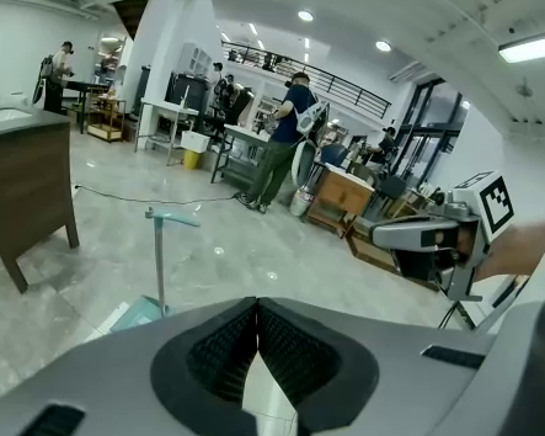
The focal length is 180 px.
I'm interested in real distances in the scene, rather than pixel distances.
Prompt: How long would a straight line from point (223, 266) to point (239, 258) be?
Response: About 0.17 m

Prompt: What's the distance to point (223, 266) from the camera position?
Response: About 1.22 m

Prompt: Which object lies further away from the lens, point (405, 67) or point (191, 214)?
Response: Point (405, 67)

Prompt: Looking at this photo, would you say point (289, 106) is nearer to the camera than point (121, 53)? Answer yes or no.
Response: Yes

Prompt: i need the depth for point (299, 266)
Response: About 1.56 m

